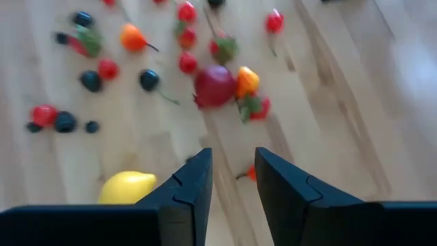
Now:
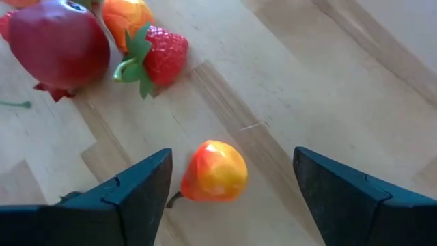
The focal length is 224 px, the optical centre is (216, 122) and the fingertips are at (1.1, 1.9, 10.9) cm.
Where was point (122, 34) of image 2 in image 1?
[243, 90]
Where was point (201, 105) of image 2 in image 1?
[265, 135]
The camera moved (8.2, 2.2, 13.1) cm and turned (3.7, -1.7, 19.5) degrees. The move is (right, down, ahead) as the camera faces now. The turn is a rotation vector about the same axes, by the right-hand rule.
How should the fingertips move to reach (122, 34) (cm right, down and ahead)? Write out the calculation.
In image 1: (243, 90)
Lens distortion: small
With the camera's turn undone = (243, 90) rotated by (-3.7, 1.7, -19.5) degrees = (240, 96)
Disparity in x = 240 - 122 = 118 px
Pixels from centre = 240 - 216 = 24 px
Depth = (focal length * move right - pixels from centre * move ahead) / disparity = (224 * 8.2 - 24 * 13.1) / 118 = (1836.8 - 314.4) / 118 = 1522.4 / 118 = 12.9 cm
Right of the camera = (x - centre x) * depth / focal length = (122 - 216) * 12.9 / 224 = -5.4 cm
Down from the camera = (y - centre y) * depth / focal length = (34 - 122) * 12.9 / 224 = -5.1 cm
From the fingertips = (right, down, depth) - fingertips = (-5.4, -5.1, 12.9) - (1.1, 1.9, 10.9) = (-6.5, -7.0, 2.0) cm
If I closed now, would that point be between the fingertips? no
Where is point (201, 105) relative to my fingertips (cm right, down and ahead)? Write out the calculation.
In image 1: (265, 135)
Lens distortion: small
With the camera's turn undone = (265, 135) rotated by (-3.7, 1.7, -19.5) degrees = (276, 131)
Disparity in x = 276 - 201 = 75 px
Pixels from centre = 276 - 216 = 60 px
Depth = (focal length * move right - pixels from centre * move ahead) / disparity = (224 * 8.2 - 60 * 13.1) / 75 = (1836.8 - 786) / 75 = 1050.8 / 75 = 14.0 cm
Right of the camera = (x - centre x) * depth / focal length = (201 - 216) * 14.0 / 224 = -0.9 cm
Down from the camera = (y - centre y) * depth / focal length = (105 - 122) * 14.0 / 224 = -1.1 cm
From the fingertips = (right, down, depth) - fingertips = (-0.9, -1.1, 14.0) - (1.1, 1.9, 10.9) = (-2.0, -3.0, 3.1) cm
If I closed now, would that point be between the fingertips? no
